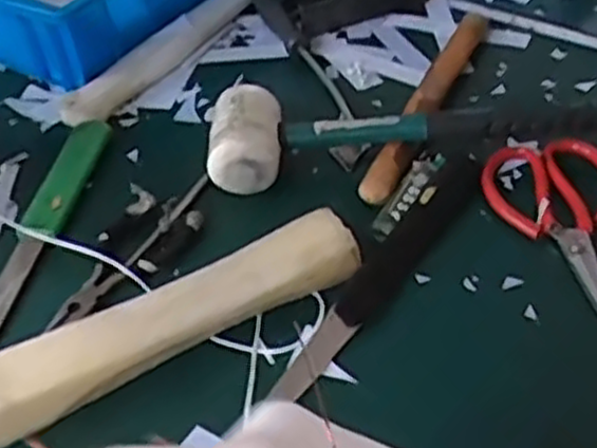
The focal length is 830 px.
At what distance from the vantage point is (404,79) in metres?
0.631

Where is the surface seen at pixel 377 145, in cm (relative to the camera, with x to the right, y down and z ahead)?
(5.5, -5.5, 57.3)

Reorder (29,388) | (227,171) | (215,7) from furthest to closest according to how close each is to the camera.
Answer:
(215,7), (227,171), (29,388)

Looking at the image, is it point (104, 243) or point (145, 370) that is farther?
point (104, 243)

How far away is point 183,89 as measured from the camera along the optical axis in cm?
67.5

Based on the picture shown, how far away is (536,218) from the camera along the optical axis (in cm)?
50.9

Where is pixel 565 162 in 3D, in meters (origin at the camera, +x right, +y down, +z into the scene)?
(0.178, -0.041, 0.539)

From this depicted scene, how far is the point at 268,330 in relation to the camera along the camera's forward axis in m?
0.478

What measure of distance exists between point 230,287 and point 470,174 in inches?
7.21

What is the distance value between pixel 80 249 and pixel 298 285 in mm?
147

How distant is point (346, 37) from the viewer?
2.303ft

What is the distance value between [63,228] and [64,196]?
2.8 cm

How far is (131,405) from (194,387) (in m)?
0.036

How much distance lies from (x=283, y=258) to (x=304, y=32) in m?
0.281

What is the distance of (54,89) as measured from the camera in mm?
689

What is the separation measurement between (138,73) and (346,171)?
0.657 feet

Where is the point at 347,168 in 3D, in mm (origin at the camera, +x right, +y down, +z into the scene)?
(34, -38, 572)

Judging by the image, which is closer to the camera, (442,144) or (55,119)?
(442,144)

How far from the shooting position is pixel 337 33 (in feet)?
2.327

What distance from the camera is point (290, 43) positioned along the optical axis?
0.683 metres

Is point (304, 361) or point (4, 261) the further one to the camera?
point (4, 261)

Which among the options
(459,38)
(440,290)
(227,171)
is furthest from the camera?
(459,38)

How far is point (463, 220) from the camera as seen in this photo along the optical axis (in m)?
0.527
